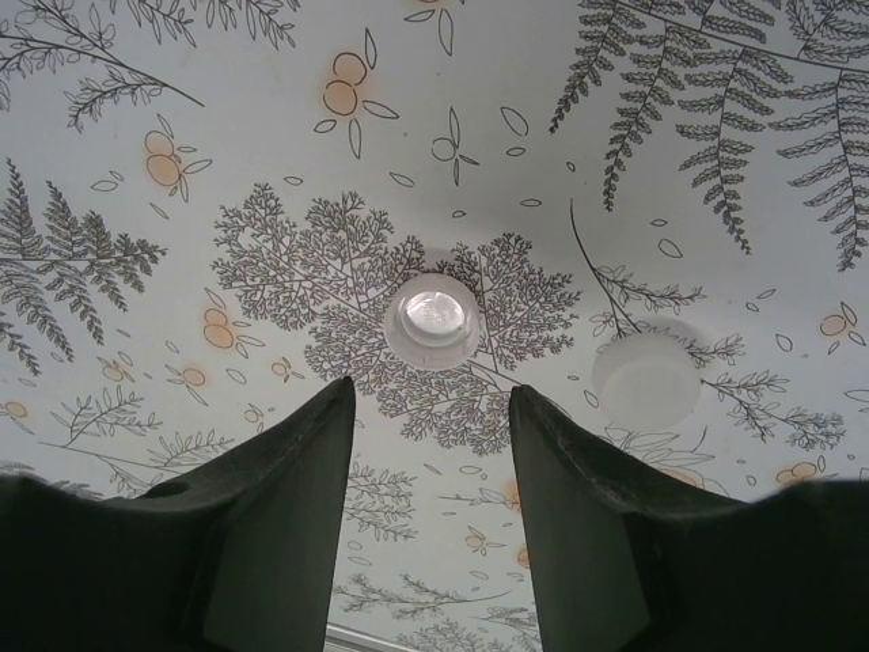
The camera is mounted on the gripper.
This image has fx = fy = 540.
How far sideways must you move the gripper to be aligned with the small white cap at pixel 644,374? right 0.066 m
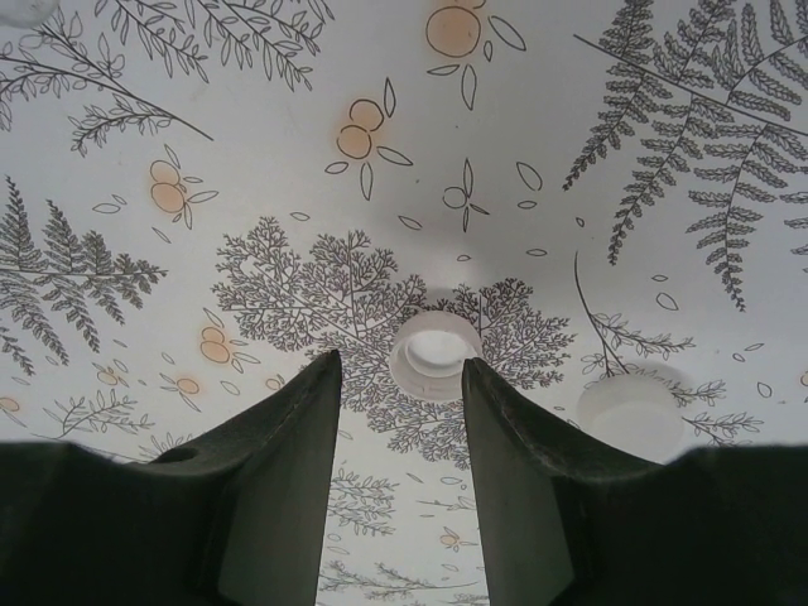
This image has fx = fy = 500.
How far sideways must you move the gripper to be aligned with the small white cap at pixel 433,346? right 0.011 m
